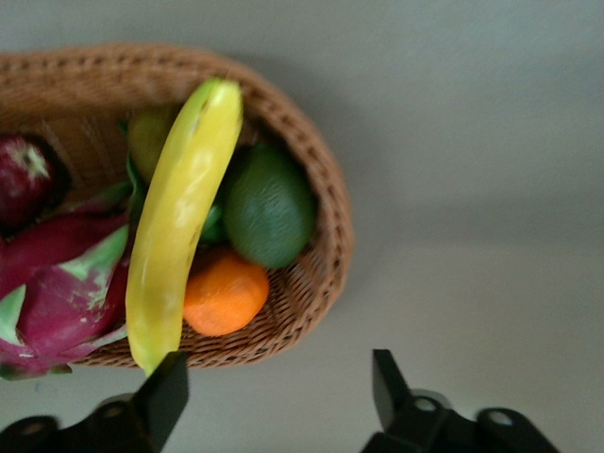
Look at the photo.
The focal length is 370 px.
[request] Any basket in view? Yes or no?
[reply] yes
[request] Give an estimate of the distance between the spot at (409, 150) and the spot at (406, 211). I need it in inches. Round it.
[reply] 2
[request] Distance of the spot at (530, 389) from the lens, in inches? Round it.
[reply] 15
